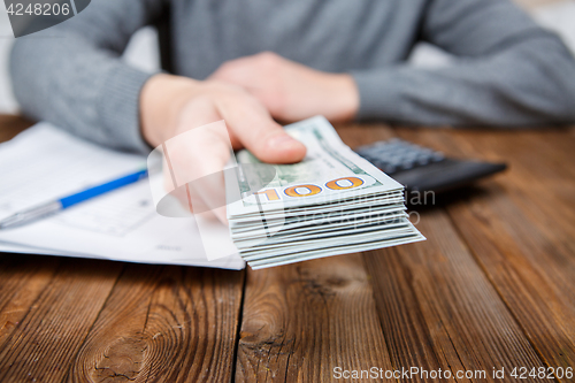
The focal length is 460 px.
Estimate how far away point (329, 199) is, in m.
0.159
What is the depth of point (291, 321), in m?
0.170
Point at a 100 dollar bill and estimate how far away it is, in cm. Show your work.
Location: (308, 174)
Edge pixels: (228, 185), (398, 183)
Size in the image = sqrt((398 - 228)^2 + (185 - 183)^2) = 170 px
Actual size: about 6.8 cm
Depth = focal length * actual size / size in the image = 460 * 6.8 / 170 = 18.4 cm
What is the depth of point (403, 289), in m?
0.188
